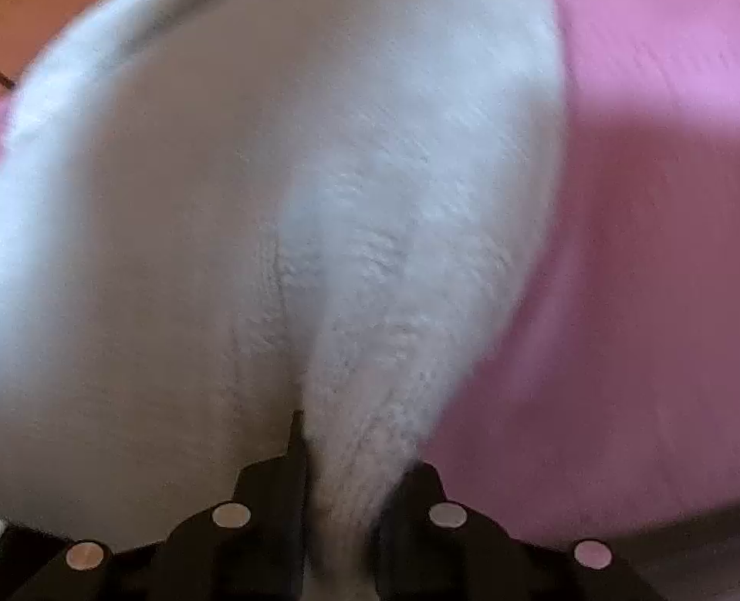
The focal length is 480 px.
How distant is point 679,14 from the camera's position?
0.149m

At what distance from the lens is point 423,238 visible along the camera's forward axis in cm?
13.4

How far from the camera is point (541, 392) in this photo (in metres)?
0.126

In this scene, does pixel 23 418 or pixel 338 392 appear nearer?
pixel 338 392

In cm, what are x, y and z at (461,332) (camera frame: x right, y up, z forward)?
(2.3, -0.8, 11.9)

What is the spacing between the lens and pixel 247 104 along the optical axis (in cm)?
19.8

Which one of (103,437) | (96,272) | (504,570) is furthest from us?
(96,272)

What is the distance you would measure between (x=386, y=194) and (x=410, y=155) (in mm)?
17

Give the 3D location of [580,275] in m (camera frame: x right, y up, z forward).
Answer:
(0.063, 0.008, 0.135)

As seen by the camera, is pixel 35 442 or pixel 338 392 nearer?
pixel 338 392

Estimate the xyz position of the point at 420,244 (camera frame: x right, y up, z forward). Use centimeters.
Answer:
(1.4, 1.5, 13.3)

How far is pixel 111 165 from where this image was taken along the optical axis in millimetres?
221

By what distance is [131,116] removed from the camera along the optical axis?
23.3 centimetres

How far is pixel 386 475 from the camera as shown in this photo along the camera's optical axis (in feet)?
0.307

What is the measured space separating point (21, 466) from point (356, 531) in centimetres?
17.7

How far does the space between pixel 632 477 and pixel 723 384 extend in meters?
0.037

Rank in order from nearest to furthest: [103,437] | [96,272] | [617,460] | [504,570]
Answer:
[504,570], [617,460], [103,437], [96,272]

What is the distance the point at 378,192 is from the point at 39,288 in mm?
180

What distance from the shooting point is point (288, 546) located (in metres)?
0.071

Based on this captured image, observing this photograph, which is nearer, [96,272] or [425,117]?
[425,117]

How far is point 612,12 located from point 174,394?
234mm

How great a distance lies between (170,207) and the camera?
189mm

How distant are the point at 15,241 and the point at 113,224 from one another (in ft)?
0.326
